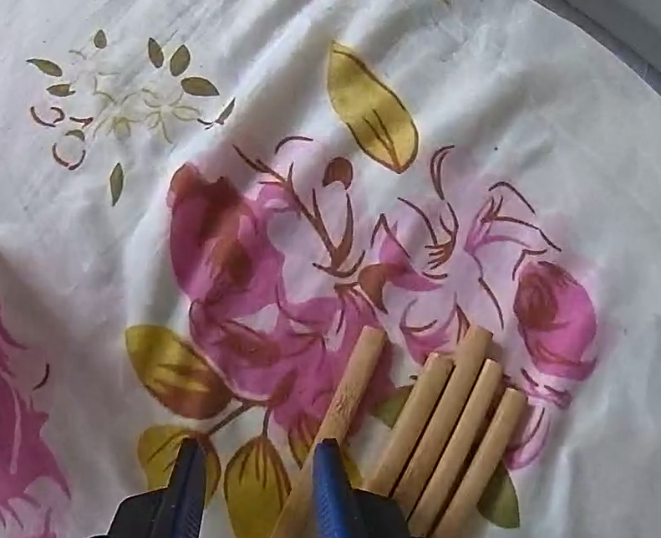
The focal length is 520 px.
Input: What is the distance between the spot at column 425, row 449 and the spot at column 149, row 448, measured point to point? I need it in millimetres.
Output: Approx. 80 millimetres.
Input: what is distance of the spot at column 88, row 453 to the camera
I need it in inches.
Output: Approx. 5 inches.
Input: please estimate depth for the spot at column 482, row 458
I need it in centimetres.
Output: Approx. 14 centimetres.
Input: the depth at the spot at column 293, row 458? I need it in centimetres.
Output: Approx. 14 centimetres.
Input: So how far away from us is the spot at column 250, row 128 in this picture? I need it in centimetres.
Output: Approx. 15 centimetres.
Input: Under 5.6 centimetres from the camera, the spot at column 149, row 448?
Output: No.
